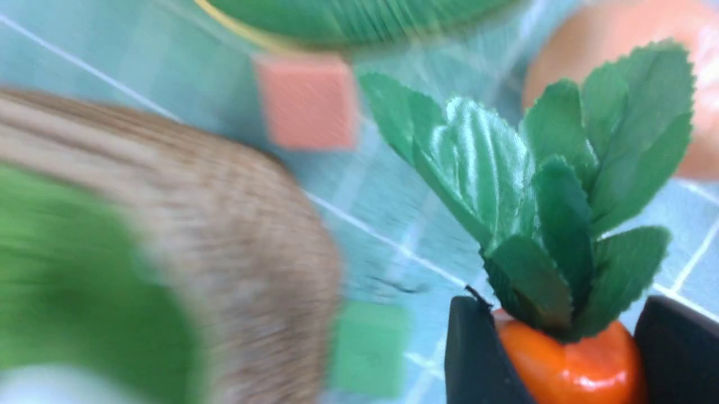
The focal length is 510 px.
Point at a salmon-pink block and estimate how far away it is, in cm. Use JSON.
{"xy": [308, 101], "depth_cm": 20.5}
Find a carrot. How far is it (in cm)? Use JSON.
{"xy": [567, 365], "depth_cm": 9.0}
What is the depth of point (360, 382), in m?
0.27
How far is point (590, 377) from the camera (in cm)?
8.9
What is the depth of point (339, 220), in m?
0.26
